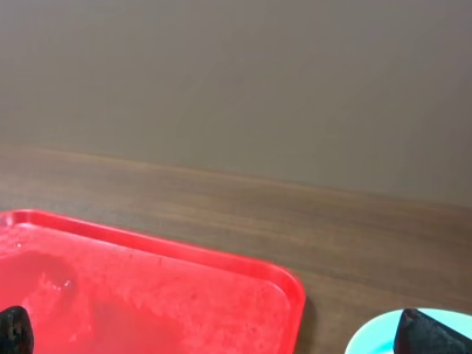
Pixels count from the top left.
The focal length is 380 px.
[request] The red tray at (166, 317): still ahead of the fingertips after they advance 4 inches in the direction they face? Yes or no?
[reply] Yes
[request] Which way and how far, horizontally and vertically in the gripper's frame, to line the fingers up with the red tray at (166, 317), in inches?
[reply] left: 1.8; down: 7.2
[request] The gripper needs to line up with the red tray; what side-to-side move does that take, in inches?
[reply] left: 1.8
